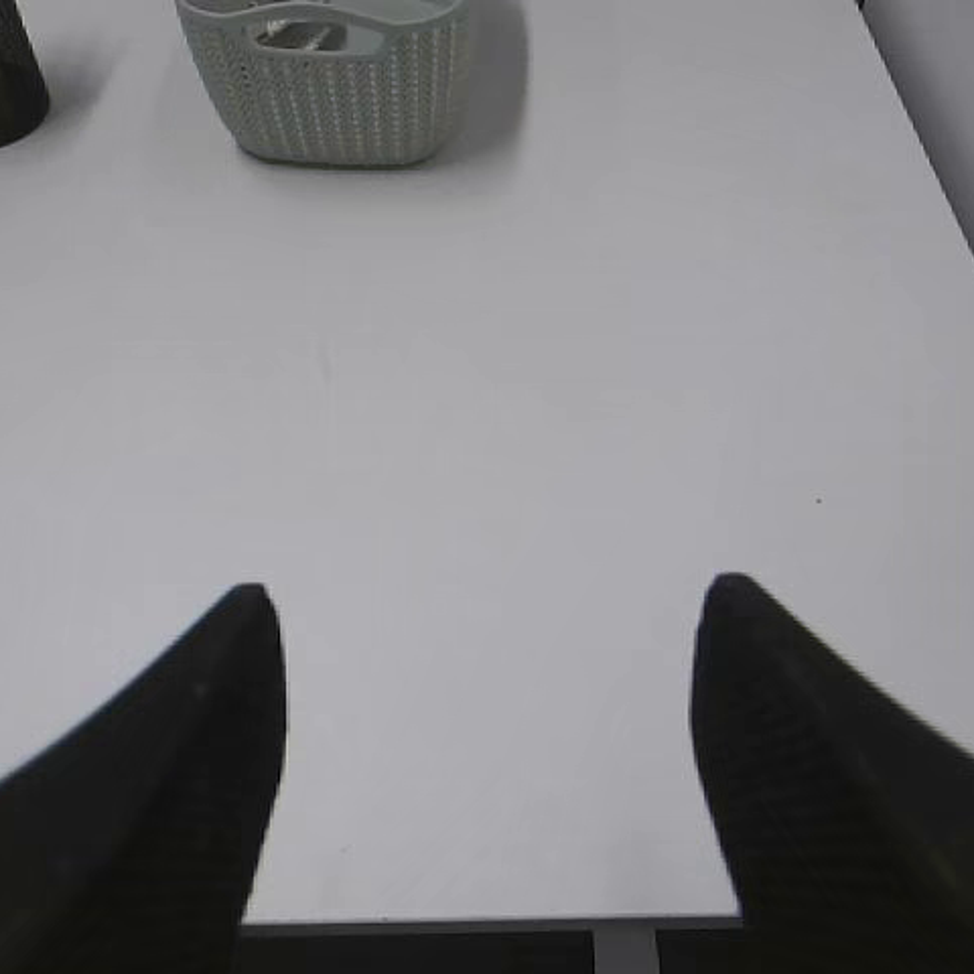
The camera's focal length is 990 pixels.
The left-right offset of the basket at column 329, row 76 with respect to the end effector is seven centimetres left.
Depth-wise, along the approach, the basket at column 329, row 76 lies in front of the fingers by forty-one centimetres.
